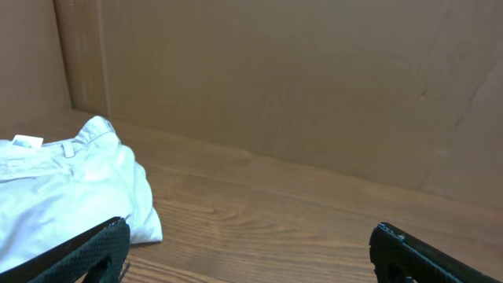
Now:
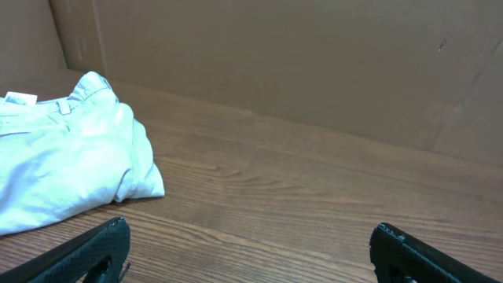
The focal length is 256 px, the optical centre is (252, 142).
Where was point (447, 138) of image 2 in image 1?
[437, 179]
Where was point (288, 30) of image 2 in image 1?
[283, 78]
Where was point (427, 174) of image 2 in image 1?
[420, 216]
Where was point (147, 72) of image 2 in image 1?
[148, 113]
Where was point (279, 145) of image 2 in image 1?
[275, 187]
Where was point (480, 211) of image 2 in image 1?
[474, 255]
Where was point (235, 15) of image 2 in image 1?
[234, 64]
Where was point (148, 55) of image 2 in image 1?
[151, 98]
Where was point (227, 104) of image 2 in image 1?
[225, 144]
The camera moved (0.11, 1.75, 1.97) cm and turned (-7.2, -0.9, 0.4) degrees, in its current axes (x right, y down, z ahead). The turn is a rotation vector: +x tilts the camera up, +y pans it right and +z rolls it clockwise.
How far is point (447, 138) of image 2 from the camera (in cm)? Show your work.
Match in image 1: (437, 179)
Lens distortion: small
Corrected for the turn = (437, 179) rotated by (7.2, 0.9, -0.4) degrees = (441, 146)
Shift in y = 146 − 138 = 8 px, too small to triangulate
Estimated depth ≈ 58.8 cm
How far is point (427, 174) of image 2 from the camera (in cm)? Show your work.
Match in image 1: (420, 216)
Lens distortion: small
Corrected for the turn = (420, 216) rotated by (7.2, 0.9, -0.4) degrees = (421, 182)
Shift in y = 182 − 174 = 8 px, too small to triangulate
Estimated depth ≈ 50.8 cm
